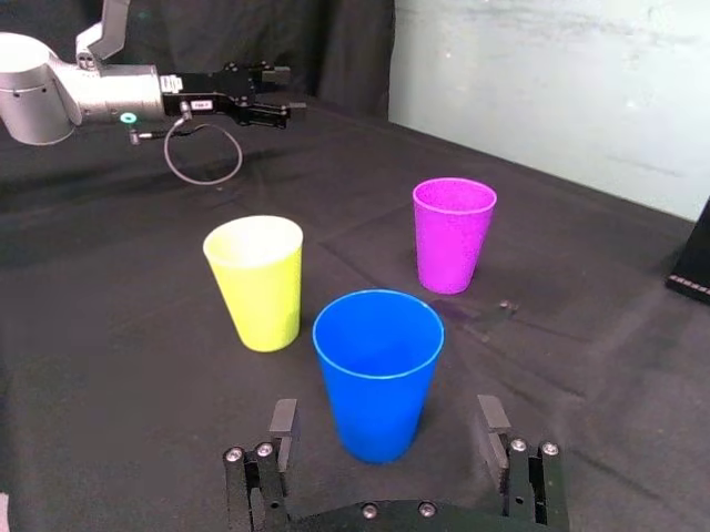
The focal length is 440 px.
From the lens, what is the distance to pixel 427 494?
0.229 meters

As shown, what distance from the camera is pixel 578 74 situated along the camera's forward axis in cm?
74.4

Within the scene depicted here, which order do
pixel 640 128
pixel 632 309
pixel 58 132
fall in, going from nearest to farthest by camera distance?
pixel 632 309, pixel 58 132, pixel 640 128

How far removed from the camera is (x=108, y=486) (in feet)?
0.768

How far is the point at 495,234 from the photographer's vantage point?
0.447m

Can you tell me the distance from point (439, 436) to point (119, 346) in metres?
0.237

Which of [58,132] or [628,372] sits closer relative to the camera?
[628,372]

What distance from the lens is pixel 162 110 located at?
449 mm

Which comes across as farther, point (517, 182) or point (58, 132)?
point (517, 182)

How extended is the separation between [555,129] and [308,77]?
53.1 centimetres

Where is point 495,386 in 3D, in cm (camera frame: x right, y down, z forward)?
(9.0, 7.5, 28.8)

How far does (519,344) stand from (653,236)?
23.7 centimetres

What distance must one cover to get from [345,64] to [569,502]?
3.204 ft

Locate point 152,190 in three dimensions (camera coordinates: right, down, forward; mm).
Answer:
(-259, -104, 545)

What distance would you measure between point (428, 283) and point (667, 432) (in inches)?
7.35

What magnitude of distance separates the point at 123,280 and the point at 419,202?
0.270 metres

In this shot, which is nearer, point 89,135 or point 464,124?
point 89,135

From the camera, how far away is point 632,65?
0.676m

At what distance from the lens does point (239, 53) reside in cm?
86.1

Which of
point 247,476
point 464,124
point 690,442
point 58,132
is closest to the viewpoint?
point 247,476

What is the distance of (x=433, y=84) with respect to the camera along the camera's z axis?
39.49 inches

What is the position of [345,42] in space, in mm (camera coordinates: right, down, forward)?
(-31, -512, 963)

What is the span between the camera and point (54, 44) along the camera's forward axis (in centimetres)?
71.6
